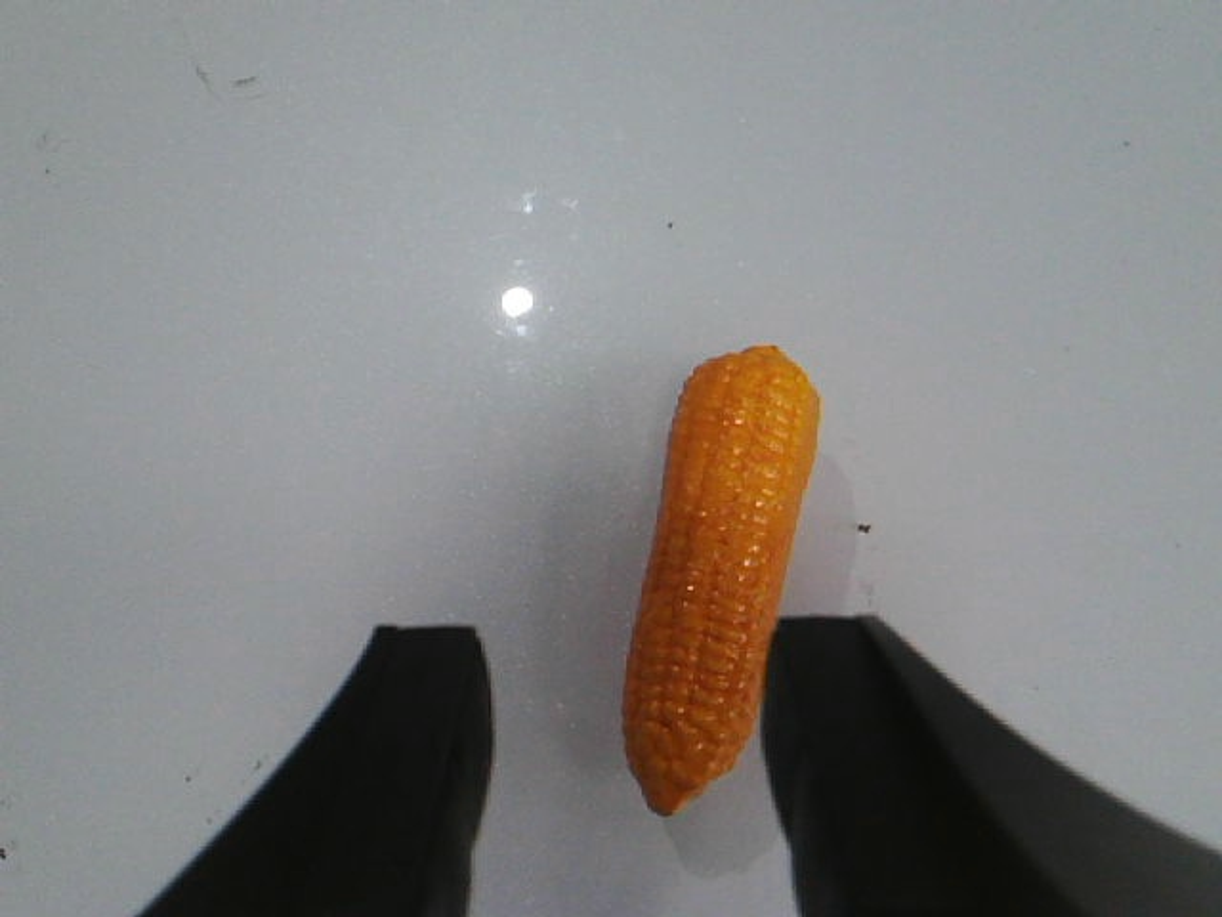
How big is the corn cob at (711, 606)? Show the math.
Physical size ~ 13.5 cm
Endpoints: (673, 812), (760, 347)
Size in pixels = sqrt((760 - 673)**2 + (812 - 347)**2) = 473 px
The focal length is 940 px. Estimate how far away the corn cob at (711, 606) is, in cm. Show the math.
Distance = focal length * physical size / size in pixels = 940 * 13.5 / 473 = 26.8 cm
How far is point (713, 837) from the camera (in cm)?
27.8
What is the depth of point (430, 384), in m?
0.34
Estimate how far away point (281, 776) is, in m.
0.08
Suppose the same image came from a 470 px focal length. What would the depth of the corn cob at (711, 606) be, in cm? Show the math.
Distance = focal length * physical size / size in pixels = 470 * 13.5 / 473 = 13.4 cm
